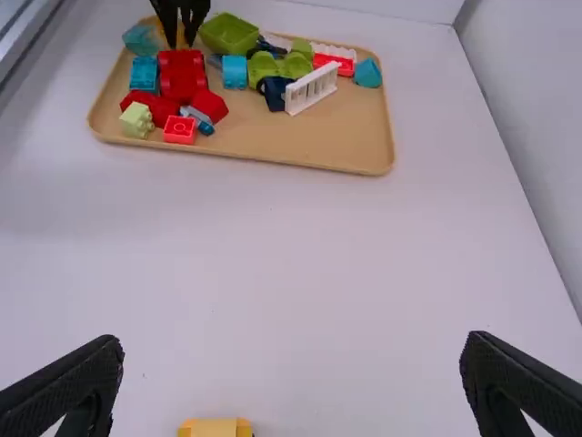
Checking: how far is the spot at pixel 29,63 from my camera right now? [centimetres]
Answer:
Estimated at 46.9 centimetres.
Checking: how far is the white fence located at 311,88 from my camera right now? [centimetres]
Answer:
Estimated at 48.8 centimetres.
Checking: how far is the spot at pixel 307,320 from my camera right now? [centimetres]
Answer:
Estimated at 33.8 centimetres.
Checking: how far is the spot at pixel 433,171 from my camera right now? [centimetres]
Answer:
Estimated at 46.9 centimetres.
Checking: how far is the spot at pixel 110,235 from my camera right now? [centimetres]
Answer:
Estimated at 35.6 centimetres.
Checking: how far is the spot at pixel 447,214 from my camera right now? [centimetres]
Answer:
Estimated at 43.3 centimetres.
